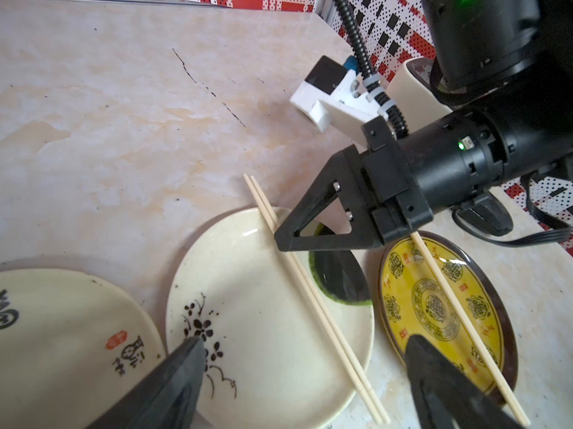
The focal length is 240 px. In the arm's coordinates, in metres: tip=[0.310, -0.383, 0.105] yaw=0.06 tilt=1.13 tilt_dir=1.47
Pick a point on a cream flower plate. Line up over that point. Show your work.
Cream flower plate: at (254, 335)
Where the gripper would land: (261, 371)
Error right in the image ≈ -0.007 m
Error up in the image ≈ 0.020 m
Image right, in the arm's axes = (cos(yaw), sin(yaw)) = (cos(0.06), sin(0.06)) = (0.998, 0.060)
Image up, in the arm's axes = (-sin(yaw), cos(yaw)) = (-0.060, 0.998)
Move = error right × image right + error up × image up = -0.007 × (0.998, 0.060) + 0.020 × (-0.060, 0.998) = (-0.008, 0.020) m
New position = tip + move = (0.310, -0.383) + (-0.008, 0.020) = (0.302, -0.363) m
Distance to move = √((-0.008)² + 0.020²) = 0.022 m
Lined up before the move (within 0.02 m)? 0.022 ≥ 0.02, so no
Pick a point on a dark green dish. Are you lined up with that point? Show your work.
Dark green dish: at (339, 274)
Where the gripper would land: (261, 371)
Error right in the image ≈ 0.061 m
Error up in the image ≈ 0.069 m
Image right, in the arm's axes = (cos(yaw), sin(yaw)) = (cos(0.06), sin(0.06)) = (0.998, 0.060)
Image up, in the arm's axes = (-sin(yaw), cos(yaw)) = (-0.060, 0.998)
Move = error right × image right + error up × image up = 0.061 × (0.998, 0.060) + 0.069 × (-0.060, 0.998) = (0.057, 0.073) m
New position = tip + move = (0.310, -0.383) + (0.057, 0.073) = (0.367, -0.310) m
Distance to move = √(0.057² + 0.073²) = 0.093 m
Lined up (within 0.02 m)? 0.093 ≥ 0.02, so no
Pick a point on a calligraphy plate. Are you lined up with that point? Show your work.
Calligraphy plate: at (30, 335)
Where the gripper would land: (261, 371)
Error right in the image ≈ -0.130 m
Error up in the image ≈ 0.013 m
Image right, in the arm's axes = (cos(yaw), sin(yaw)) = (cos(0.06), sin(0.06)) = (0.998, 0.060)
Image up, in the arm's axes = (-sin(yaw), cos(yaw)) = (-0.060, 0.998)
Move = error right × image right + error up × image up = -0.130 × (0.998, 0.060) + 0.013 × (-0.060, 0.998) = (-0.131, 0.005) m
New position = tip + move = (0.310, -0.383) + (-0.131, 0.005) = (0.179, -0.378) m
Distance to move = √((-0.131)² + 0.005²) = 0.131 m
Lined up (within 0.02 m)? 0.131 ≥ 0.02, so no
